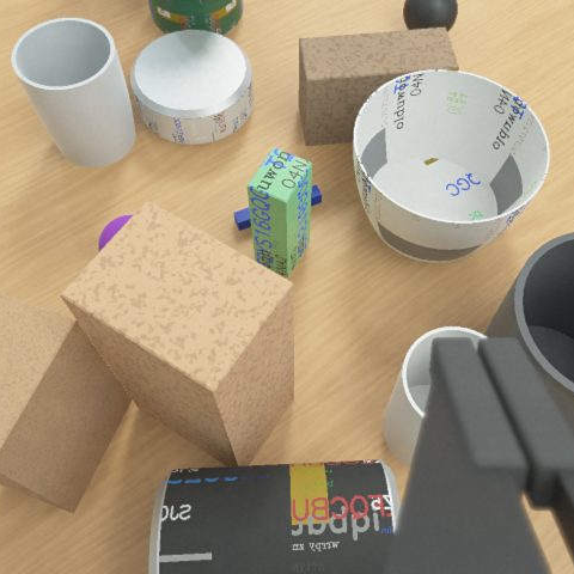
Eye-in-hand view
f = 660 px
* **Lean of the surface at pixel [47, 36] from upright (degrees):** 0°
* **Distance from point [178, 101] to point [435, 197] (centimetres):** 19 centimeters
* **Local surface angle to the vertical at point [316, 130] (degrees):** 0°
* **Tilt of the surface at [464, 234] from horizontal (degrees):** 84°
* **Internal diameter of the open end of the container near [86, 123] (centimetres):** 6 centimeters
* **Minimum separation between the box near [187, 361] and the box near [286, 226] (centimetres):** 6 centimeters
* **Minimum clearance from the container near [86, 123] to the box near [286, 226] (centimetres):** 12 centimeters
